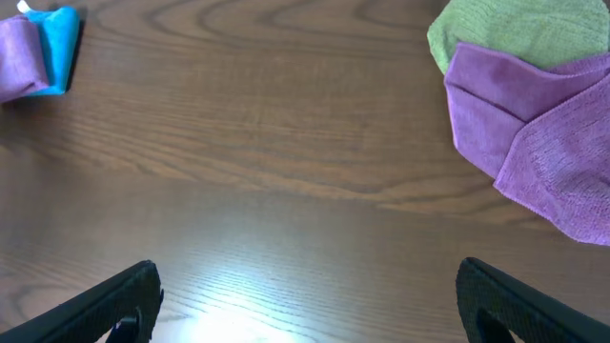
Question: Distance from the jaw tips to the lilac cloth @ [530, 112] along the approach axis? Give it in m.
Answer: Roughly 0.260 m ahead of the tips.

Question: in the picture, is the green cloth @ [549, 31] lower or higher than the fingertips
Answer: The green cloth @ [549, 31] is higher in the picture.

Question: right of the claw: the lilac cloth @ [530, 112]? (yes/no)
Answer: Yes

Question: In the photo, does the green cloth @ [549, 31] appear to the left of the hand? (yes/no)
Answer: No

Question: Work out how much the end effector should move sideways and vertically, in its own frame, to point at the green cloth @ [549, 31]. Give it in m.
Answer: Shift 0.255 m to the right and 0.070 m up.

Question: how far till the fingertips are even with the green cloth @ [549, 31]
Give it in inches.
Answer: Estimated 11.0 in.

